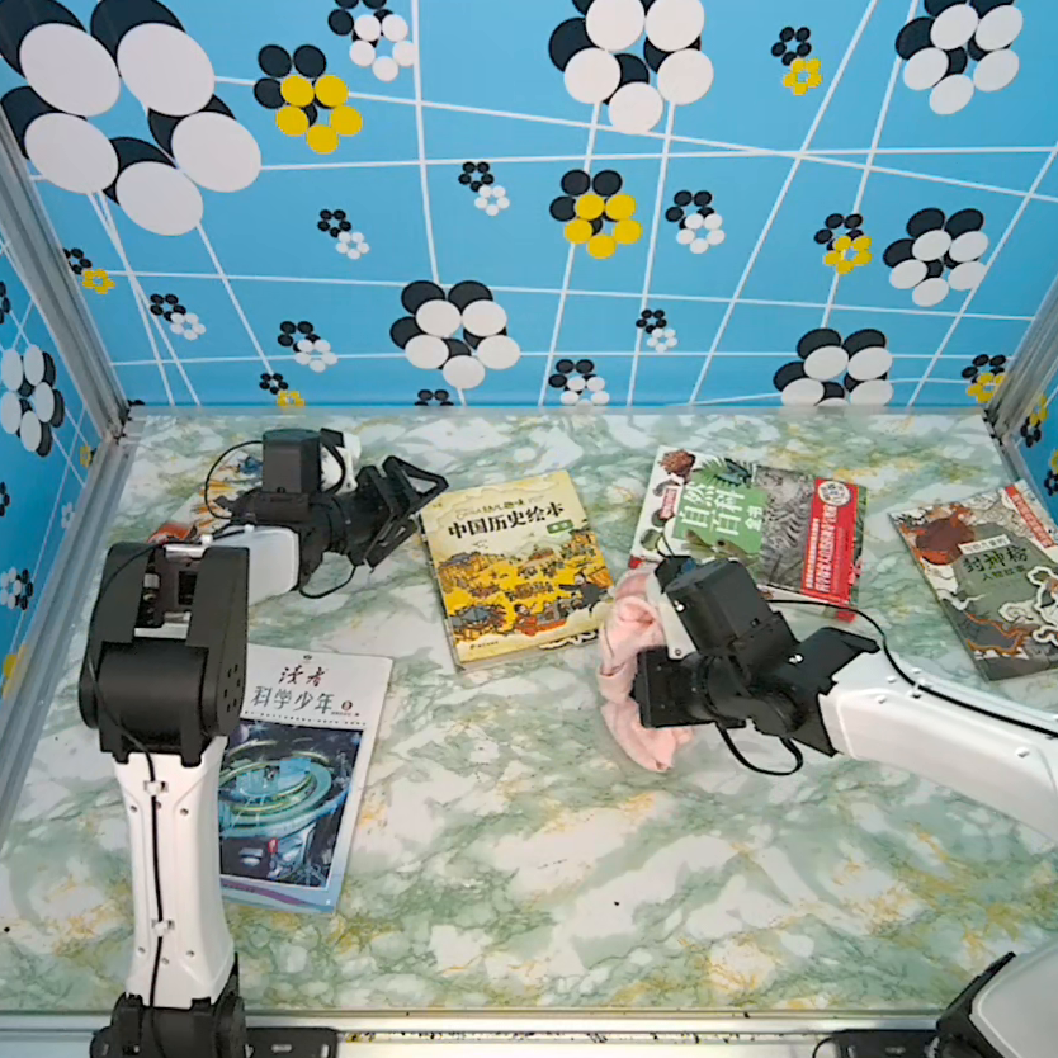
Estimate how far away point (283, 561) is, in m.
0.80
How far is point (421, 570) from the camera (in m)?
1.07
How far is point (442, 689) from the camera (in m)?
0.98
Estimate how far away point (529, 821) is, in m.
0.89
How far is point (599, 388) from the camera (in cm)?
124.8
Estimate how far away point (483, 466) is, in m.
1.17
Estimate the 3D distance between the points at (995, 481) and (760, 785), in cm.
52.2
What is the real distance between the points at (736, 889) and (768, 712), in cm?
28.9
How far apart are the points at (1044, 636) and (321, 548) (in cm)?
76.8
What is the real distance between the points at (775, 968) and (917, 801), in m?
0.22
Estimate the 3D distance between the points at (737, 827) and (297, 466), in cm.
53.7
